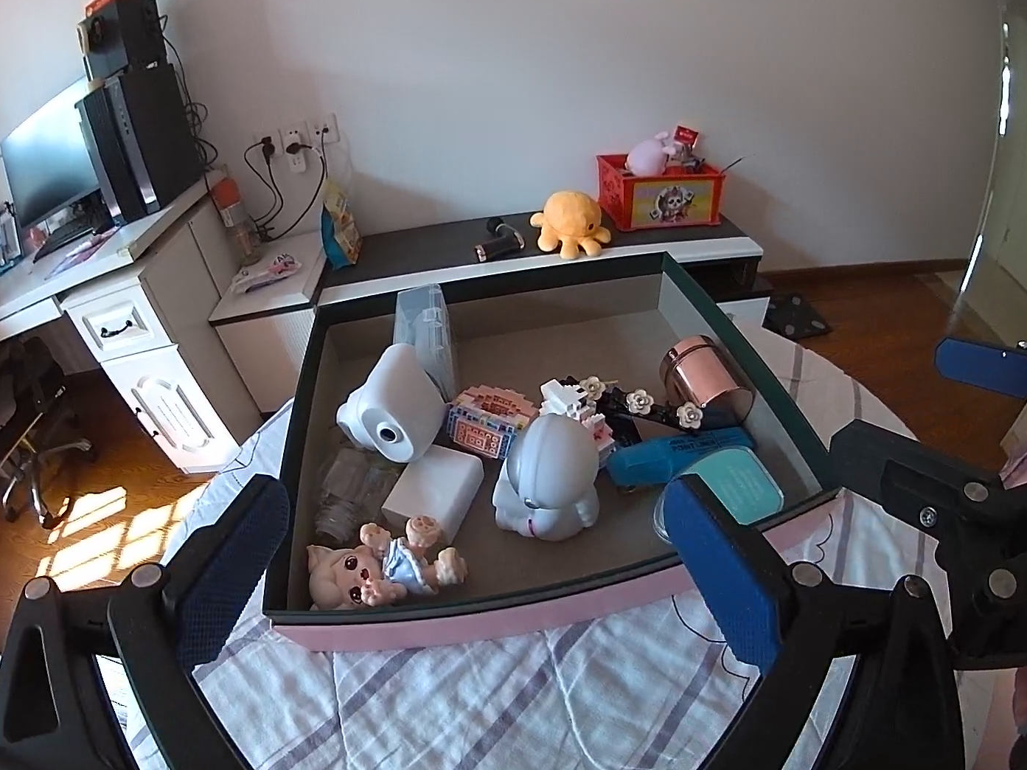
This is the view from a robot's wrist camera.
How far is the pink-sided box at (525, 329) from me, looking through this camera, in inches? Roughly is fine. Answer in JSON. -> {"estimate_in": 14}
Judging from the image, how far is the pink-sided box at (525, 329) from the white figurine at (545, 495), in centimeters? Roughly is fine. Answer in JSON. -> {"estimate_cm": 19}
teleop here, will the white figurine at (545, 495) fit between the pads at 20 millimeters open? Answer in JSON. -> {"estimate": false}
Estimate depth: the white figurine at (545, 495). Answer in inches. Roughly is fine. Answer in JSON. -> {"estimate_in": 8}
